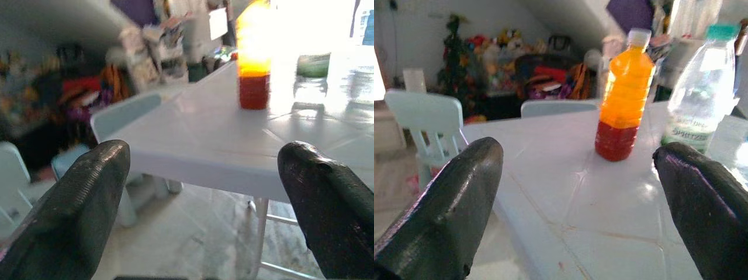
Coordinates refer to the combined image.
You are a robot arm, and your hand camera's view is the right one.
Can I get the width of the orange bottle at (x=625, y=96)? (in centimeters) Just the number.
6.1
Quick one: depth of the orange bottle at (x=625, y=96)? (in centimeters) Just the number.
34.4
